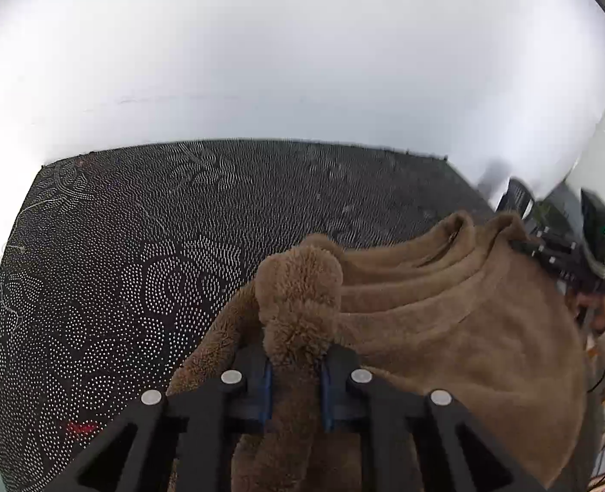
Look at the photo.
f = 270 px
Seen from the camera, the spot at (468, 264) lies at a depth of 23.2 cm.
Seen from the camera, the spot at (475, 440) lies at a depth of 4.7 cm.
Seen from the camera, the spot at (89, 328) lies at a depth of 11.9 cm.
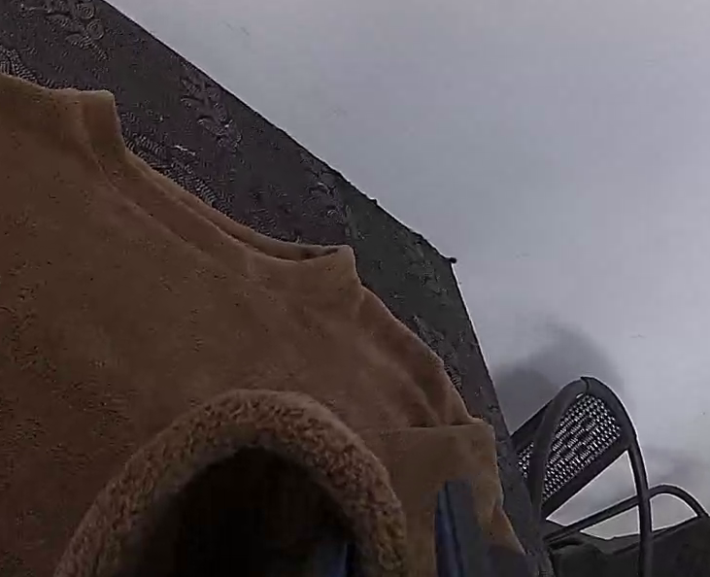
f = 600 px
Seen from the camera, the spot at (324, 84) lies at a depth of 60.0 cm.
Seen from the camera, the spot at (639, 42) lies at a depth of 58.7 cm.
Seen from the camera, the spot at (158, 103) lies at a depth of 45.7 cm.
